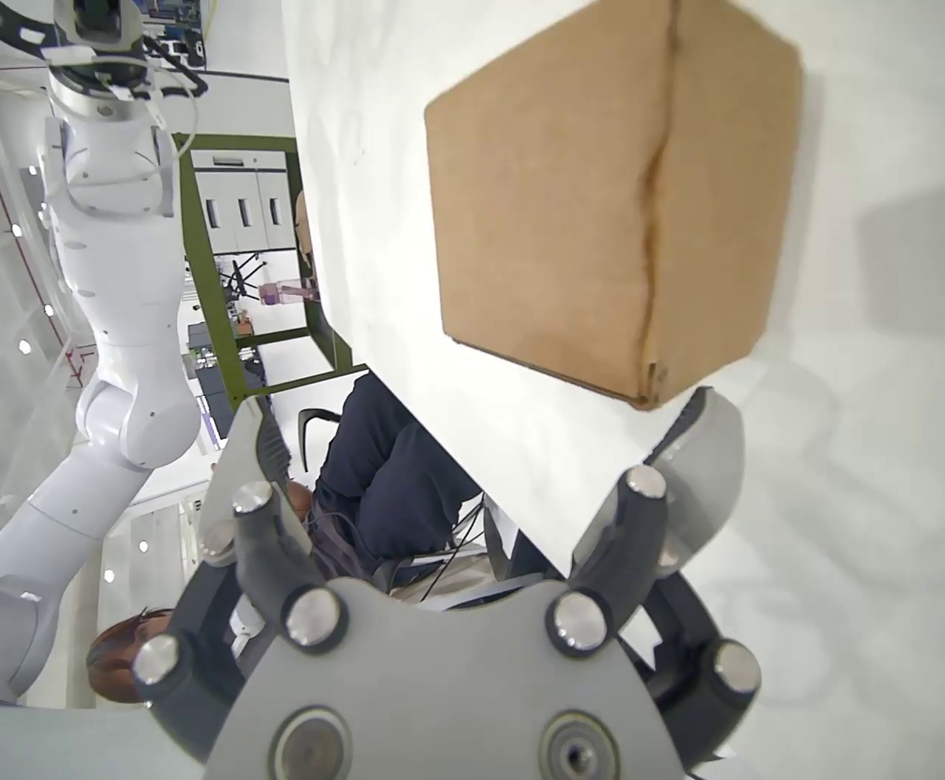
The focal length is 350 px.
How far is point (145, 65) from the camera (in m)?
0.234
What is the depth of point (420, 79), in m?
0.227
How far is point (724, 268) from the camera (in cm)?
8.1
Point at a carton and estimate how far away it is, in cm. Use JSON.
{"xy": [613, 207], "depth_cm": 7.1}
